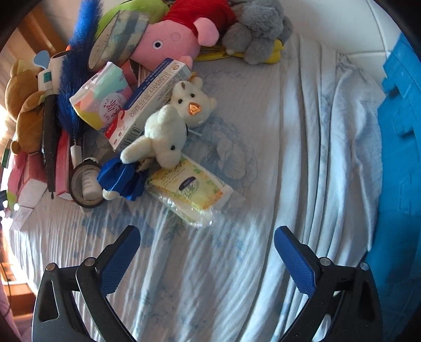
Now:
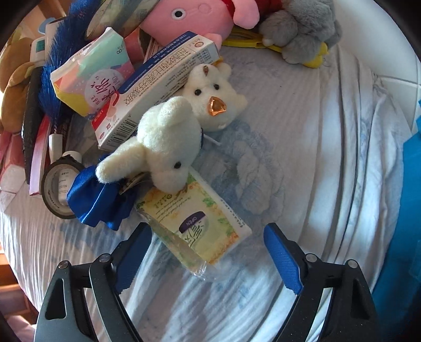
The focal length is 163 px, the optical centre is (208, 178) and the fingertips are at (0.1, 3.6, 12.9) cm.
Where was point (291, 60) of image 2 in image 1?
[252, 61]
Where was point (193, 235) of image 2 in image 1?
[189, 191]
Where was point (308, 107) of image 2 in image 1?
[269, 95]
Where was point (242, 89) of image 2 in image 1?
[213, 94]
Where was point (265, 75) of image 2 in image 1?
[231, 79]
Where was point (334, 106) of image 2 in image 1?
[292, 89]
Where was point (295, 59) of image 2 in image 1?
[255, 60]
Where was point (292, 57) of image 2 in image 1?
[252, 59]
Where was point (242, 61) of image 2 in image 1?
[213, 71]
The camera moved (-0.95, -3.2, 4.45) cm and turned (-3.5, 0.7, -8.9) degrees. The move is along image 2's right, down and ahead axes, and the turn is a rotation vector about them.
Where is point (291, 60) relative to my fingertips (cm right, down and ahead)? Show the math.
Match in image 1: (252, 61)
Lens distortion: too large to triangulate
Depth ≈ 14.4 cm
Right of the camera ≈ 10.5 cm
Down from the camera ≈ -14.9 cm
Offset = (right, down, depth) - fingertips = (10.5, -14.9, 14.4) - (0.1, 3.6, 12.9) = (10.4, -18.5, 1.5) cm
Would closing now pinch that exact spot? no
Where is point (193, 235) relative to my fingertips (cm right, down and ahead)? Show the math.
Match in image 1: (189, 191)
Lens distortion: small
Without the rotation = (189, 191) rotated by (3.5, -0.7, 8.9) degrees = (186, 178)
Shift in y = 178 - 235 = -57 px
Pixels from centre = 178 - 178 = 0 px
Depth = (focal length · move down - pixels from centre · move ahead) / shift = (163 · (-3.2) - 0 · 4.45) / (-57) = (-521.6 - 0) / (-57) = -521.6 / (-57) = 9.2 cm
Right of the camera ≈ -0.9 cm
Down from the camera ≈ 3.4 cm
Offset = (right, down, depth) - fingertips = (-0.9, 3.4, 9.2) - (0.1, 3.6, 12.9) = (-1.0, -0.2, -3.7) cm
Would closing now pinch that exact spot? maybe
